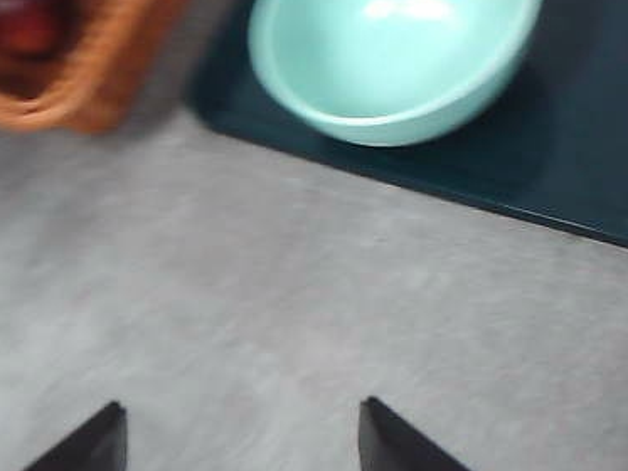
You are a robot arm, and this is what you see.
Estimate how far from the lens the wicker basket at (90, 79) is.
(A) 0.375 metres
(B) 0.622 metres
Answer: A
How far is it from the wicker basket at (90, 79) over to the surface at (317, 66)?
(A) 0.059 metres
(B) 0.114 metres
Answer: B
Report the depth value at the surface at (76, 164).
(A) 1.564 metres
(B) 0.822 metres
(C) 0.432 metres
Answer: C
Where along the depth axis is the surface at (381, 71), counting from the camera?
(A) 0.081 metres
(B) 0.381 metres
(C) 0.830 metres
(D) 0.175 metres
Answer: B
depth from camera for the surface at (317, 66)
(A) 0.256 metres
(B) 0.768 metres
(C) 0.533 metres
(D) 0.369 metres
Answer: D
